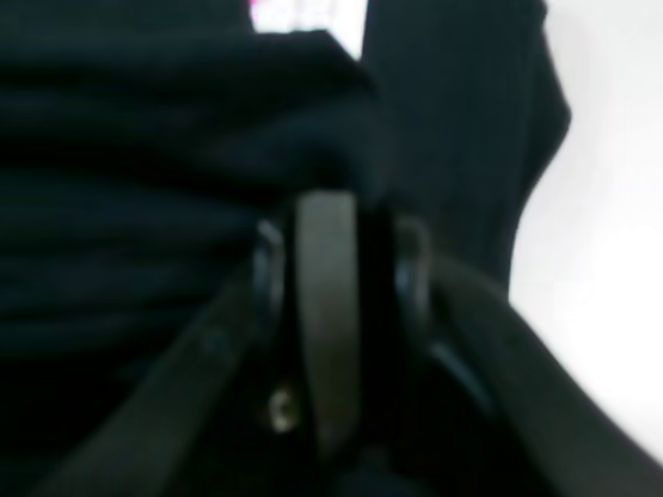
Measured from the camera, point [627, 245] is 0.163 metres away.
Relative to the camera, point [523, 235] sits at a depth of 0.161 metres.
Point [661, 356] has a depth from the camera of 0.156 metres.
